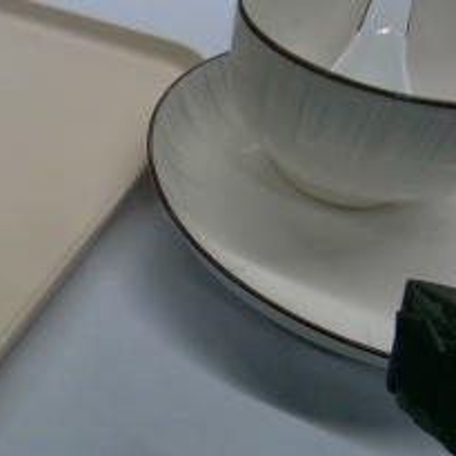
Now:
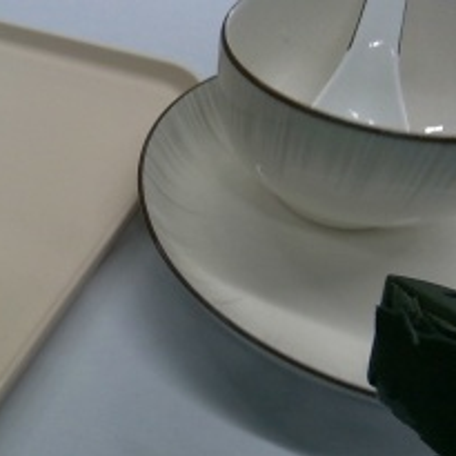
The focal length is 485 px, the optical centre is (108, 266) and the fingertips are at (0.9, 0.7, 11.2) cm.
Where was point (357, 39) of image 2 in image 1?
[366, 24]
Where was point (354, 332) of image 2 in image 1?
[363, 305]
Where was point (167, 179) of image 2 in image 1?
[175, 150]
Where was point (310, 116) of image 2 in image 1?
[329, 80]
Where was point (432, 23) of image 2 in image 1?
[438, 12]
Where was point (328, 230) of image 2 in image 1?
[332, 208]
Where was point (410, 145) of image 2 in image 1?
[425, 111]
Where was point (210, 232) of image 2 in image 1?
[216, 204]
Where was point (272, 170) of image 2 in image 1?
[282, 140]
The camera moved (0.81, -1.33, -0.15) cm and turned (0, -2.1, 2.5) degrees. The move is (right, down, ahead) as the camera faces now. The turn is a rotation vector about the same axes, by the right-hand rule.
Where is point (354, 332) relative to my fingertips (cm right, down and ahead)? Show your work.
Match in image 1: (363, 305)
Lens distortion: small
With the camera's turn undone = (363, 305) rotated by (0, 2.1, -2.5) degrees = (388, 294)
Disparity in y = 294 − 332 = -38 px
Pixels from centre = 294 − 266 = 28 px
Depth = (focal length × move down − pixels from centre × move ahead) ÷ disparity = (485 × (-1.33) − 28 × (-0.15)) ÷ (-38) = (-645.05 − (-4.2)) ÷ (-38) = -640.85 ÷ (-38) = 16.9 cm
Right of the camera = (x − centre x) × depth ÷ focal length = (354 − 108) × 16.9 ÷ 485 = 8.6 cm
Down from the camera = (y − centre y) × depth ÷ focal length = (332 − 266) × 16.9 ÷ 485 = 2.3 cm
Offset = (right, down, depth) − fingertips = (8.6, 2.3, 16.9) − (0.9, 0.7, 11.2) = (7.7, 1.6, 5.7) cm
Would the fingertips close on that exact spot? no
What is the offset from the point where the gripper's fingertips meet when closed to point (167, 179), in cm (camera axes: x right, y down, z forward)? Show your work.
Match in image 1: (175, 150)
Lens distortion: small
With the camera's turn undone = (175, 150) rotated by (0, 2.1, -2.5) degrees = (188, 146)
Disparity in y = 146 − 179 = -33 px
Pixels from centre = 146 − 266 = -120 px
Depth = (focal length × move down − pixels from centre × move ahead) ÷ disparity = (485 × (-1.33) − (-120) × (-0.15)) ÷ (-33) = (-645.05 − 18) ÷ (-33) = -663.05 ÷ (-33) = 20.1 cm
Right of the camera = (x − centre x) × depth ÷ focal length = (167 − 108) × 20.1 ÷ 485 = 2.4 cm
Down from the camera = (y − centre y) × depth ÷ focal length = (179 − 266) × 20.1 ÷ 485 = -3.6 cm
Offset = (right, down, depth) − fingertips = (2.4, -3.6, 20.1) − (0.9, 0.7, 11.2) = (1.5, -4.3, 8.9) cm
Would the fingertips close on that exact spot? no
